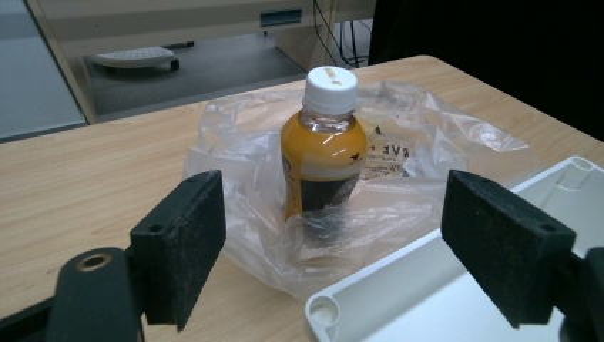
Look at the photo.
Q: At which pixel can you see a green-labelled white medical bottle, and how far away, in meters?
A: No green-labelled white medical bottle in this image
Q: Of the point at (143, 100) and the bottle, which one is farther from the camera?
A: The point at (143, 100)
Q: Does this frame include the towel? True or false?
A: False
